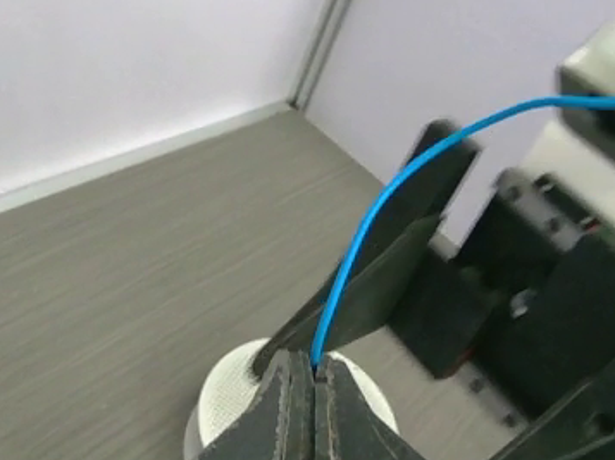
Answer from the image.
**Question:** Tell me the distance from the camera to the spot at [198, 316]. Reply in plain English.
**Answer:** The depth at the spot at [198, 316] is 0.762 m.

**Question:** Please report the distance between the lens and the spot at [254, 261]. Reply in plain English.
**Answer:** The distance from the camera to the spot at [254, 261] comes out to 0.854 m.

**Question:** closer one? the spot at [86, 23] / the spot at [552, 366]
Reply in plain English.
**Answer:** Weighing the spot at [86, 23] against the spot at [552, 366] for camera distance, the nearer is the spot at [552, 366].

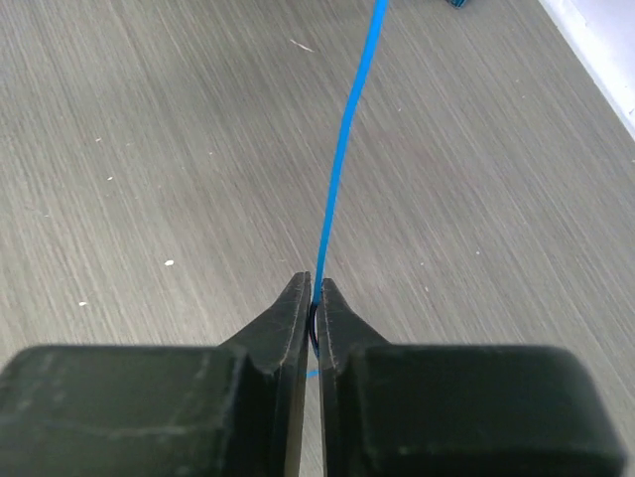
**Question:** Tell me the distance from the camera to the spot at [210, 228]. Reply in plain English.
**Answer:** The depth at the spot at [210, 228] is 0.300 m.

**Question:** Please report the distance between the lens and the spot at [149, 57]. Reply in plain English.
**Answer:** The distance from the camera to the spot at [149, 57] comes out to 0.332 m.

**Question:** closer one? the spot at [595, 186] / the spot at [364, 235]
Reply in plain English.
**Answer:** Weighing the spot at [595, 186] against the spot at [364, 235] for camera distance, the nearer is the spot at [364, 235].

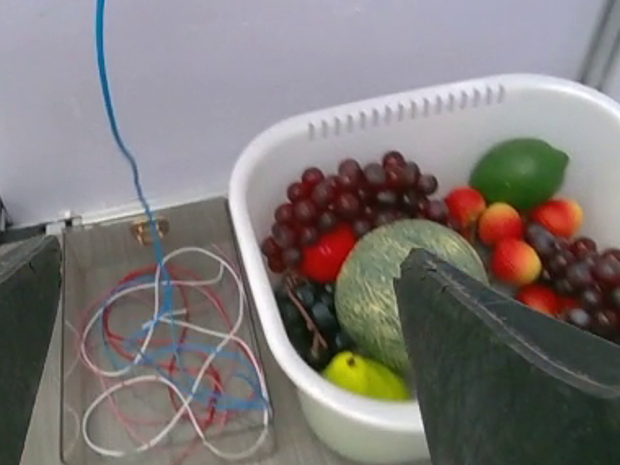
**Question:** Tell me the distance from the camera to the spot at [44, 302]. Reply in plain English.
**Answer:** The depth at the spot at [44, 302] is 0.137 m.

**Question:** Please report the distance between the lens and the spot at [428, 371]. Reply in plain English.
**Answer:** The distance from the camera to the spot at [428, 371] comes out to 0.133 m.

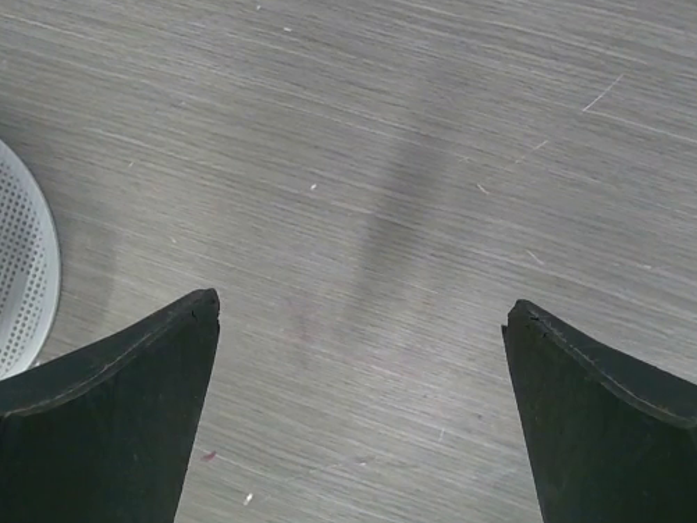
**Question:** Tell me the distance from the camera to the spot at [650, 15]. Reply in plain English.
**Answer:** The depth at the spot at [650, 15] is 0.276 m.

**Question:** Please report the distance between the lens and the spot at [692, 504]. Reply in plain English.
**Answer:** The distance from the camera to the spot at [692, 504] comes out to 0.064 m.

